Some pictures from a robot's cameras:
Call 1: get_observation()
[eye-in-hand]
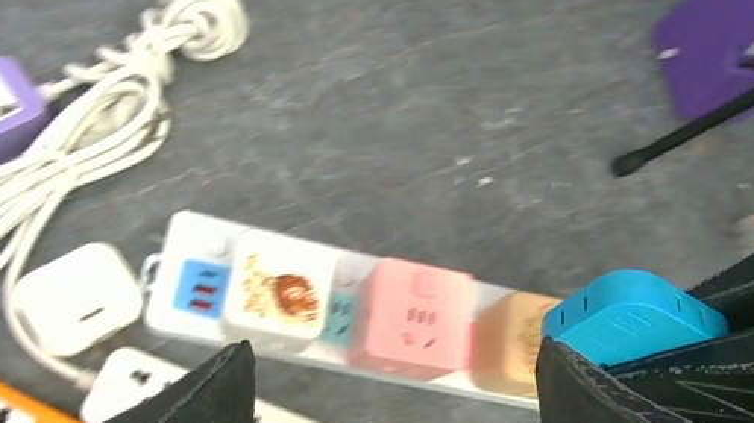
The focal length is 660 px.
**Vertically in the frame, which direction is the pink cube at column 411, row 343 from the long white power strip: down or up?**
Down.

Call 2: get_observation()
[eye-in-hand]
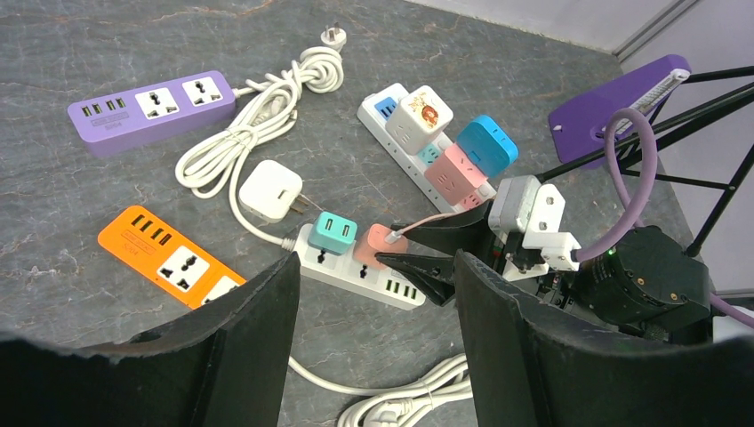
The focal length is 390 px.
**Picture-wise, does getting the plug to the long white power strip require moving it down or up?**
Down.

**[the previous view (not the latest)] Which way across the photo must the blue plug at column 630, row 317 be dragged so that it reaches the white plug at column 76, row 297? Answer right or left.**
Left.

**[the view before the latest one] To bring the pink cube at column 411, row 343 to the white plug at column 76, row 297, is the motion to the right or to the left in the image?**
Left.

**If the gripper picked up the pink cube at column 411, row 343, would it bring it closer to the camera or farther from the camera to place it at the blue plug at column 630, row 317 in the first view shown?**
Closer.

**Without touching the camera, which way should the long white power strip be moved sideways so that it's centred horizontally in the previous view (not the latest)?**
Right.

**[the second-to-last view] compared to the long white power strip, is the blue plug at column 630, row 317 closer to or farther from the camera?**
Closer.

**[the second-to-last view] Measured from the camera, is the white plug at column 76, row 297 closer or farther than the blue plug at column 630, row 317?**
Farther.

